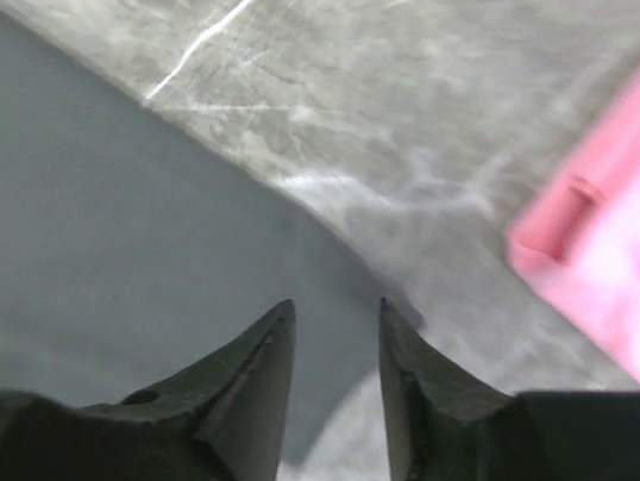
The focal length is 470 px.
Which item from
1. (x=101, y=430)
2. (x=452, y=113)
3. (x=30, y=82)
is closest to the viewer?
(x=101, y=430)

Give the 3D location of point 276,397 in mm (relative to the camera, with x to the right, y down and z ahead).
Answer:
(-11, 38, 115)

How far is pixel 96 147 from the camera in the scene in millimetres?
176

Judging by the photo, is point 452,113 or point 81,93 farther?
point 452,113

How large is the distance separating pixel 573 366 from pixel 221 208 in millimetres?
228

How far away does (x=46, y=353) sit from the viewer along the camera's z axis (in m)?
0.204

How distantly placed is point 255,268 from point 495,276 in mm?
121

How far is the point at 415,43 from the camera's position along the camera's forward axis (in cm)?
18.2

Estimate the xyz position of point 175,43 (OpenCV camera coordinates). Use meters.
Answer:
(-0.050, -0.068, 0.167)

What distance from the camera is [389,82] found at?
186 millimetres

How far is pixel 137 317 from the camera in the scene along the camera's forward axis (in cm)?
20.5

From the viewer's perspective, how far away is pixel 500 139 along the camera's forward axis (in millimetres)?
205

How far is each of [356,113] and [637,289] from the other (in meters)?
0.175

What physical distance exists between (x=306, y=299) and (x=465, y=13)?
0.137 m

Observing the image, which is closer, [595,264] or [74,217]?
[74,217]

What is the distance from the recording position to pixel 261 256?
20.5cm

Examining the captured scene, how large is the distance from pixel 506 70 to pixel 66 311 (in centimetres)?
20.9

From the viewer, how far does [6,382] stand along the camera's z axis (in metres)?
0.205

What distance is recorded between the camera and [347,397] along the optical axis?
246 mm

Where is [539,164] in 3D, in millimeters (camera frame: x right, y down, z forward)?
(103, -35, 213)

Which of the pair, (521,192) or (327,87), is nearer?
(327,87)

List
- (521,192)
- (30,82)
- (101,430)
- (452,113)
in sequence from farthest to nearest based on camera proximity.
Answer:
(521,192) > (452,113) > (30,82) > (101,430)

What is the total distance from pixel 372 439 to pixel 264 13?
8.73 inches
